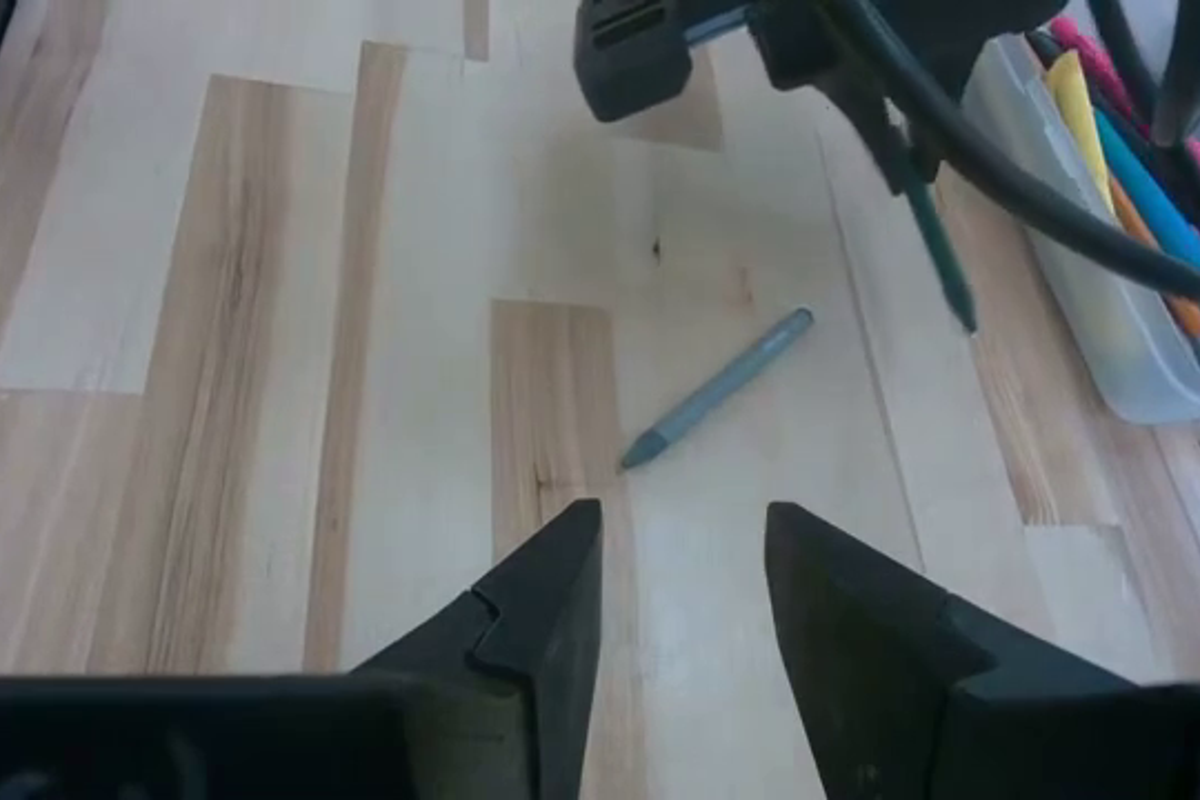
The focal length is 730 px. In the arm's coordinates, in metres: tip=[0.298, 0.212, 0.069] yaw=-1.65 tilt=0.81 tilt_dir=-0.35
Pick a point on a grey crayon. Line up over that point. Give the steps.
Grey crayon: at (714, 387)
Spot straight below the gripper: (566, 609)
Offset right in the picture ≈ 0.046 m
Offset up in the picture ≈ 0.070 m
Picture right, in the arm's axes = (cos(yaw), sin(yaw)) = (cos(-1.65), sin(-1.65)) = (-0.079, -0.997)
Picture up, in the arm's axes = (-sin(yaw), cos(yaw)) = (0.997, -0.079)
Move = offset right × picture right + offset up × picture up = 0.046 × (-0.079, -0.997) + 0.070 × (0.997, -0.079) = (0.066, -0.051) m
Target = tip + move = (0.298, 0.212) + (0.066, -0.051) = (0.364, 0.161) m
Distance to move = √(0.066² + (-0.051)²) = 0.083 m
Lined up before moving (within 0.02 m)? 0.083 ≥ 0.02, so no
